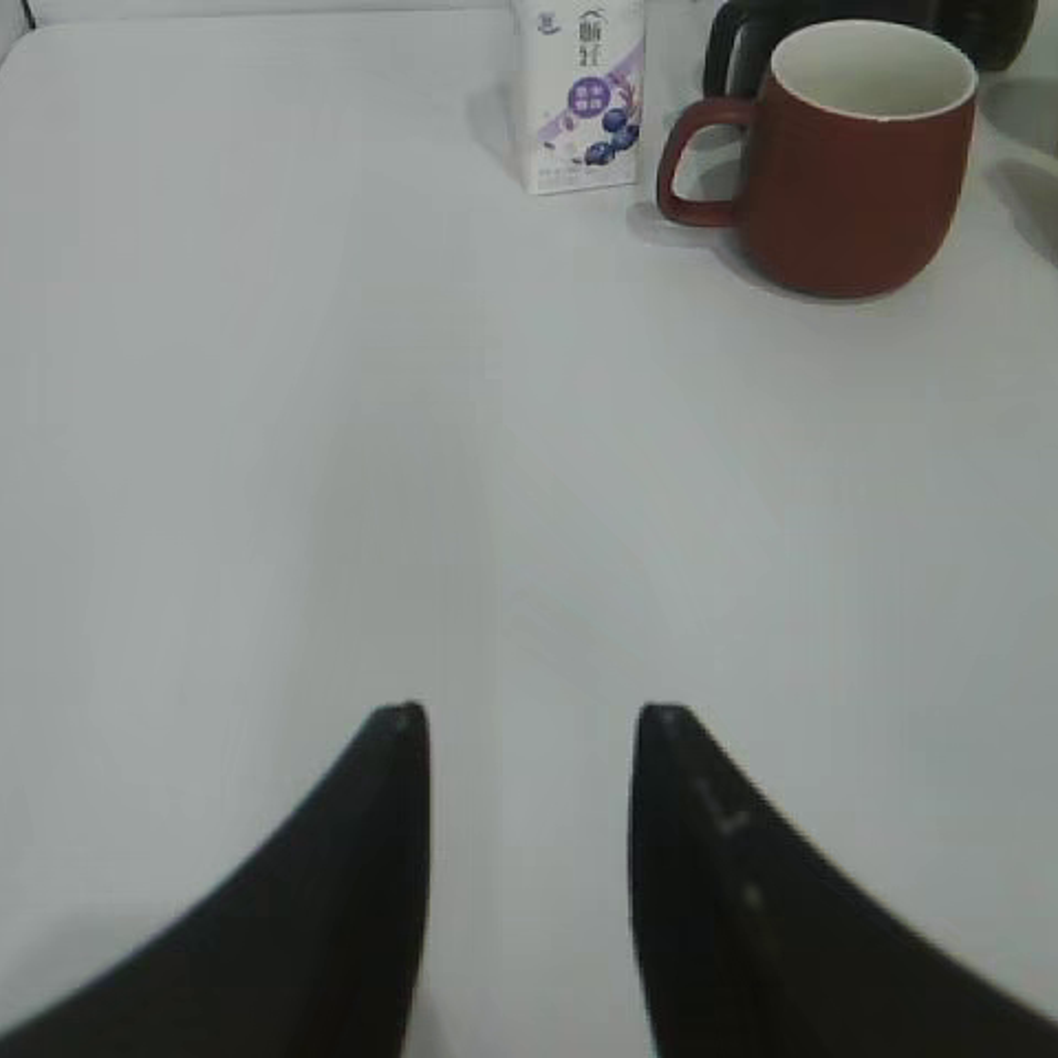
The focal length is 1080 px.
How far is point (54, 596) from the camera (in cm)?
36.0
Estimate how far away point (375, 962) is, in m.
0.08
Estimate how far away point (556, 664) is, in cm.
33.7
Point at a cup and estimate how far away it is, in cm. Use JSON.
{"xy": [858, 122], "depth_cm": 38.9}
